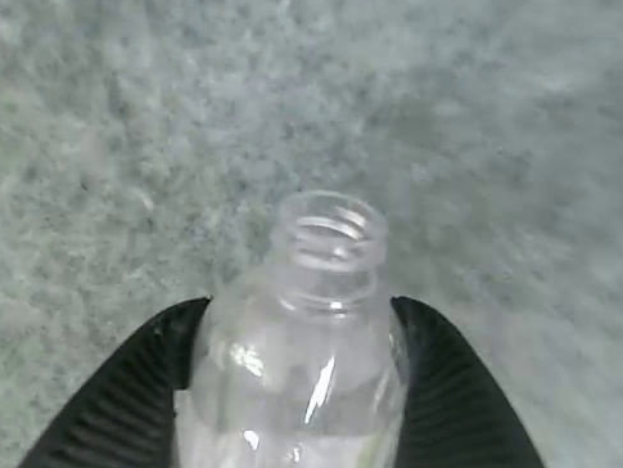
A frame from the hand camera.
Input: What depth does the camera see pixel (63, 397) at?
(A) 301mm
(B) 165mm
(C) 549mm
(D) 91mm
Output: (B)
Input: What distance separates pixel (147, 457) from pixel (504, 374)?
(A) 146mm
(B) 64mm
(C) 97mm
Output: (C)
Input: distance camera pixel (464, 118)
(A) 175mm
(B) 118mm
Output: (B)
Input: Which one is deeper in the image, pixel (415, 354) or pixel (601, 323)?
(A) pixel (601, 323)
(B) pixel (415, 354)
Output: (A)
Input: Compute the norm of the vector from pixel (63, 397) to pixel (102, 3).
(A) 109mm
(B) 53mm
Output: (A)
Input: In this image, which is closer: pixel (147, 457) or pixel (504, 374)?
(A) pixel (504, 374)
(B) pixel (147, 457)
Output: (B)
